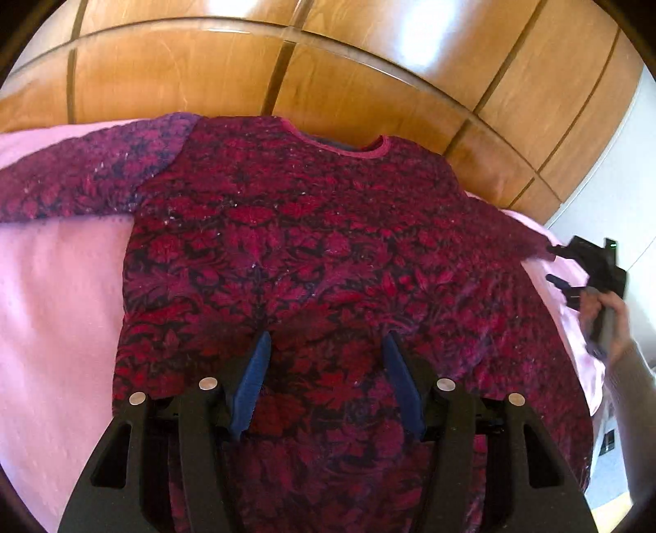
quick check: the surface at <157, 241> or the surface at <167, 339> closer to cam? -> surface at <167, 339>
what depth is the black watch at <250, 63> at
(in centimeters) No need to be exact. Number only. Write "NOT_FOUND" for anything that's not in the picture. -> NOT_FOUND
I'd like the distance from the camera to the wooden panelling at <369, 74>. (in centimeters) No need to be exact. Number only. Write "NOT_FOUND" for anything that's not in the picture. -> 31
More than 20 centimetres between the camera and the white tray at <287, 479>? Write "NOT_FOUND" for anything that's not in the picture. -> NOT_FOUND
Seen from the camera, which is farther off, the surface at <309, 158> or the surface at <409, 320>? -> surface at <309, 158>
